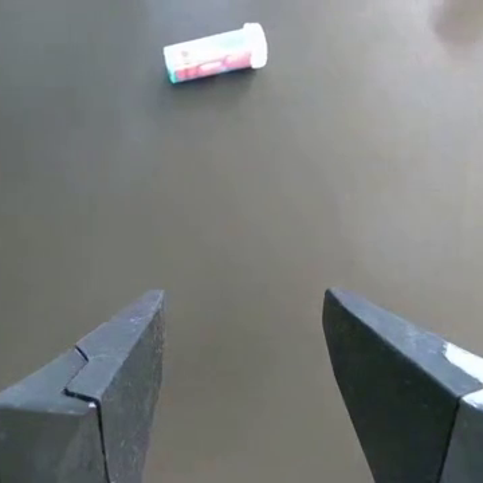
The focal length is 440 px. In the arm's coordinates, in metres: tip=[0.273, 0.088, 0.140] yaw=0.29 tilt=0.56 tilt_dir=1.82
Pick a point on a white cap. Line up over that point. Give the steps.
White cap: at (252, 28)
Spot straight below the gripper: (225, 321)
Error right in the image ≈ 0.017 m
Error up in the image ≈ 0.181 m
Image right, in the arm's axes = (cos(yaw), sin(yaw)) = (cos(0.29), sin(0.29)) = (0.958, 0.286)
Image up, in the arm's axes = (-sin(yaw), cos(yaw)) = (-0.286, 0.958)
Move = error right * image right + error up * image up = 0.017 * (0.958, 0.286) + 0.181 * (-0.286, 0.958) = (-0.035, 0.178) m
Goal = tip + move = (0.273, 0.088) + (-0.035, 0.178) = (0.238, 0.266) m
Distance to move = sqrt((-0.035)^2 + 0.178^2) = 0.181 m
Lined up before the move (within 0.02 m)? 0.181 >= 0.02, so no
